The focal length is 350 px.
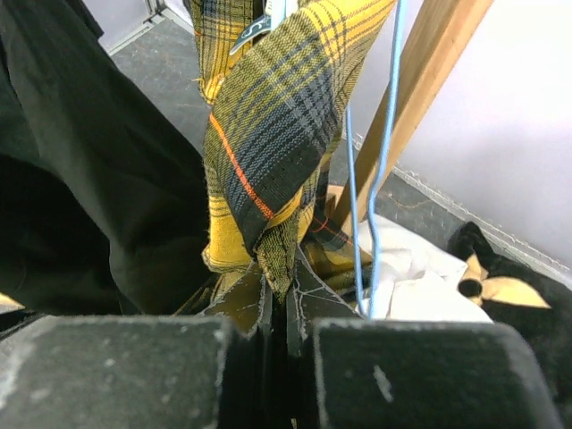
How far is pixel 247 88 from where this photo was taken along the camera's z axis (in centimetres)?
8.6

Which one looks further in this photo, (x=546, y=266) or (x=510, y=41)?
(x=546, y=266)

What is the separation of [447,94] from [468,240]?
24.6 cm

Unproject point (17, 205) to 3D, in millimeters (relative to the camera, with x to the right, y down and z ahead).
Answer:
(-214, -8, 275)

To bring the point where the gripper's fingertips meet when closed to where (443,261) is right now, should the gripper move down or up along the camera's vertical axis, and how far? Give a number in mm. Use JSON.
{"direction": "down", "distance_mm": 51}

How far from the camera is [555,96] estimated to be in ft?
1.281

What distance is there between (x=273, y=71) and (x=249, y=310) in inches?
2.25

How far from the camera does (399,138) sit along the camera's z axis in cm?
24.9

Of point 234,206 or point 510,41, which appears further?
point 510,41

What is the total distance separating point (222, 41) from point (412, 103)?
0.121 meters

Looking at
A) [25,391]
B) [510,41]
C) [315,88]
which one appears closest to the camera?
[25,391]

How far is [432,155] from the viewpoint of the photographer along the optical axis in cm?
56.6

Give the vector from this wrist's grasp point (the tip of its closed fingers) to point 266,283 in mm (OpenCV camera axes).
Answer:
(-4, 3, -49)

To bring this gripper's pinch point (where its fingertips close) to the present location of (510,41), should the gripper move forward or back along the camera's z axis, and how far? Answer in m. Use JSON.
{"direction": "forward", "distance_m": 0.230}

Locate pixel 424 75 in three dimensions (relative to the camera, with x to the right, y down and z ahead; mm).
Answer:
(80, -80, 199)

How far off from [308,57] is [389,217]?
557mm

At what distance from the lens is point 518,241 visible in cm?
59.2

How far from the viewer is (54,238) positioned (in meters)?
0.300

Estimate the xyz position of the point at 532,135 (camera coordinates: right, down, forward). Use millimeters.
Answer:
(313, -102, 439)

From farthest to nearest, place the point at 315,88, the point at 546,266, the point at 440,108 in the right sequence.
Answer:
the point at 546,266, the point at 440,108, the point at 315,88

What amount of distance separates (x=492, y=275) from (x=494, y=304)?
0.053m

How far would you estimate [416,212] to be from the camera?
61.9cm

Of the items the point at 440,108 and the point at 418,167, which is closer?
the point at 440,108

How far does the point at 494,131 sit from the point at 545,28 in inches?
5.49

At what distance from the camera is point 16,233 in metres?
0.274

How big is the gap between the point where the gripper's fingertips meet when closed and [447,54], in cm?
13.8

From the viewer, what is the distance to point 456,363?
0.032 meters
